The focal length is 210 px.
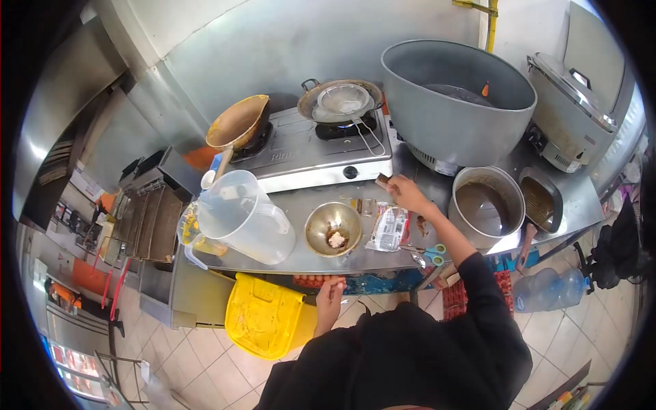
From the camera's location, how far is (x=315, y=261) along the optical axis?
691 millimetres

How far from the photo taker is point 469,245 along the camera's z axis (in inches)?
13.84

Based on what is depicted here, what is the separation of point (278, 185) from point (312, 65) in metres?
0.575

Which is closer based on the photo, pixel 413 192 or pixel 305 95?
pixel 413 192

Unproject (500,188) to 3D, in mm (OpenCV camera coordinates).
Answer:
(499, -53, 493)

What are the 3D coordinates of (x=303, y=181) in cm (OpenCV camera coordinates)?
(-10.8, -8.2, 70.4)

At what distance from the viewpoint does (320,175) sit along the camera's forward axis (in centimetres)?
68.0

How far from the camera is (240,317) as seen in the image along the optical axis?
881 millimetres

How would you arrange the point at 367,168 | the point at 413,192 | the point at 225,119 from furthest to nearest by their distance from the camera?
the point at 225,119, the point at 367,168, the point at 413,192

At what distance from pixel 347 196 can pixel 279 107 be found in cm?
55.8

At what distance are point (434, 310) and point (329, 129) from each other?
117.2 cm

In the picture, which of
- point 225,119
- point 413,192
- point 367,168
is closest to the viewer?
point 413,192

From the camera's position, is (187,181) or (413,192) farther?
(187,181)

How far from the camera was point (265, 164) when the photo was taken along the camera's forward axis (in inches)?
28.01

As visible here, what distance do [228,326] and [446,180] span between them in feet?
3.949

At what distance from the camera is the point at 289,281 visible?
1204 millimetres

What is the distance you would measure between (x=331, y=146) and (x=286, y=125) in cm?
24.6

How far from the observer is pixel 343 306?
4.096ft

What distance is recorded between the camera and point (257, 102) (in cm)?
75.3

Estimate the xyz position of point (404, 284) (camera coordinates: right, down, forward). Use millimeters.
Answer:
(395, 451, 1104)

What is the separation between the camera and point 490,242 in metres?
0.484

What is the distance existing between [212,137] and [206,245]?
448 mm
